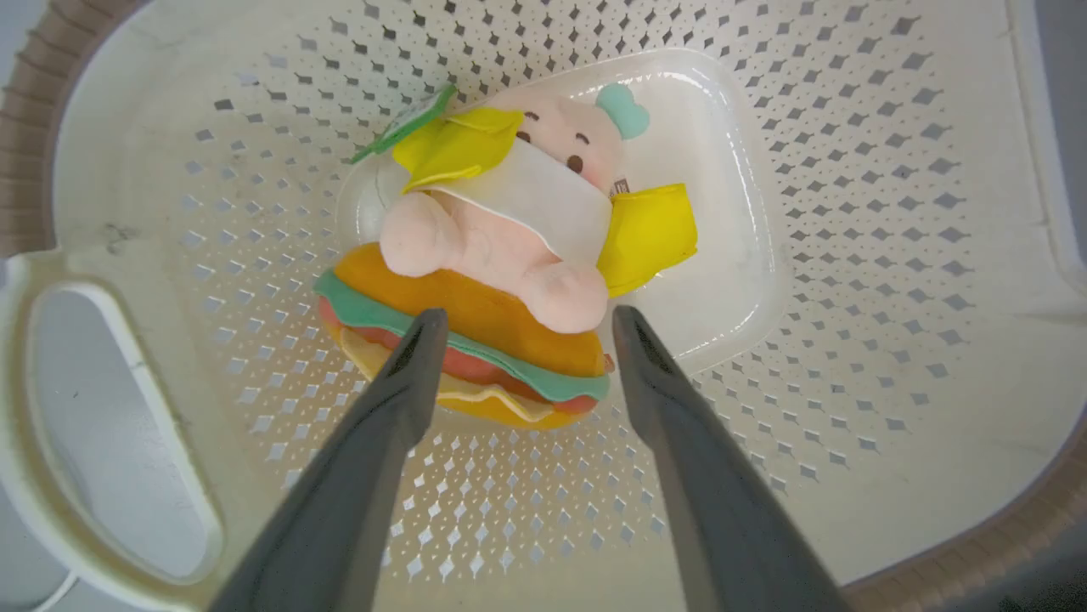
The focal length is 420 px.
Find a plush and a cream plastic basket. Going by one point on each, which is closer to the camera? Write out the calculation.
Plush: at (499, 215), depth: about 17.7 cm
Cream plastic basket: at (194, 107), depth: about 13.9 cm
Depths: 13.9 < 17.7
Answer: cream plastic basket
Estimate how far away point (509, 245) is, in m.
0.180
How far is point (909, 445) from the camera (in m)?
0.148
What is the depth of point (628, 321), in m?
0.099
